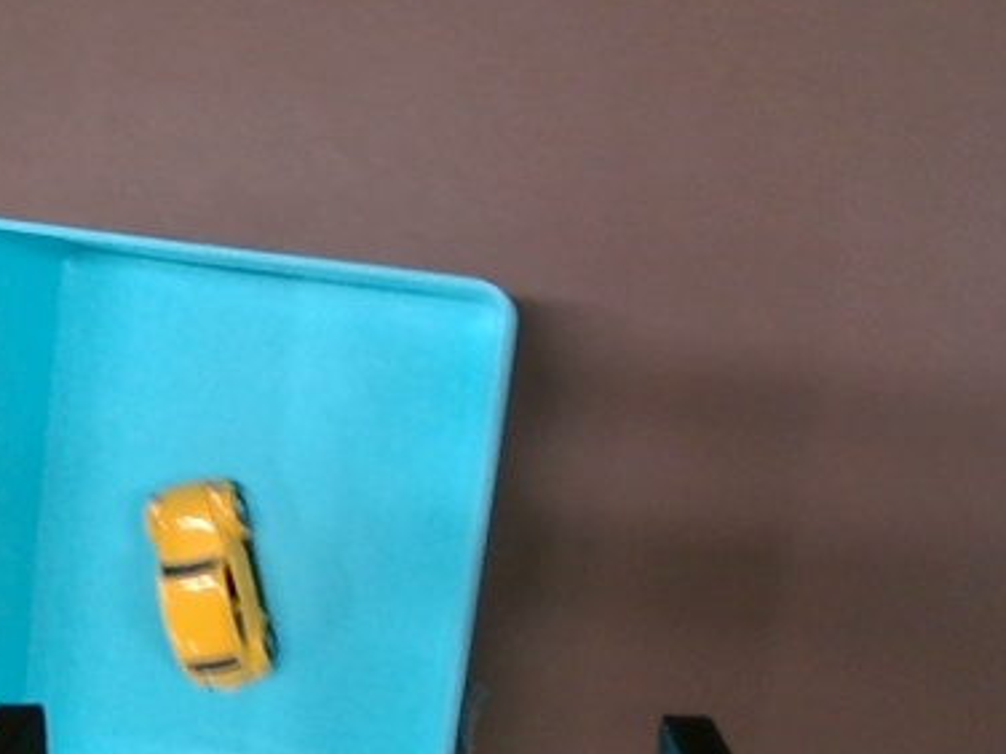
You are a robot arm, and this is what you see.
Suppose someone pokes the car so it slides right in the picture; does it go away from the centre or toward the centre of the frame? toward the centre
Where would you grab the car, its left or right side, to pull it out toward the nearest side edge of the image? left
